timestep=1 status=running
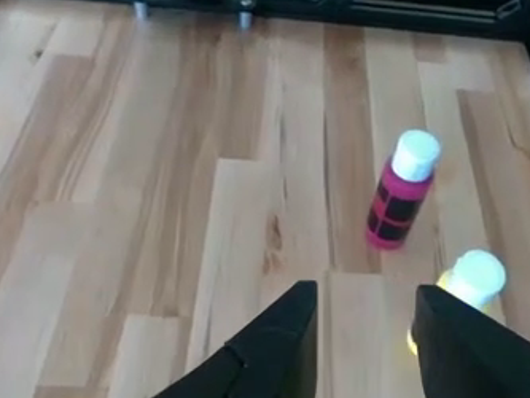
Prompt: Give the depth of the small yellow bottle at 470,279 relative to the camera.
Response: 27.4 cm.

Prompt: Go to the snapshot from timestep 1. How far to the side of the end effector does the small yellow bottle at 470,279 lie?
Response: Right: 6.8 cm.

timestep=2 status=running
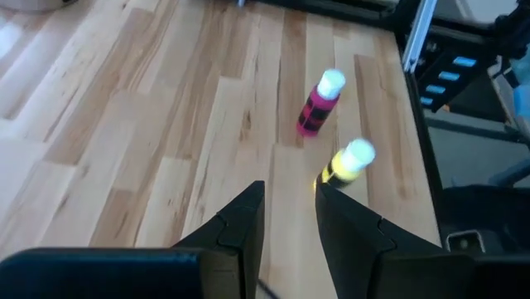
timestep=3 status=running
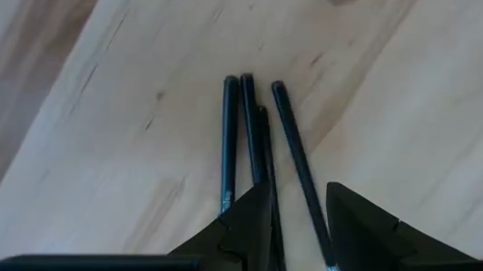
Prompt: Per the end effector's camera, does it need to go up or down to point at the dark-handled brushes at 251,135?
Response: Up.

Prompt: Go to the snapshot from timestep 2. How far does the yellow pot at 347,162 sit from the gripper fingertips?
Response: 17.2 cm.

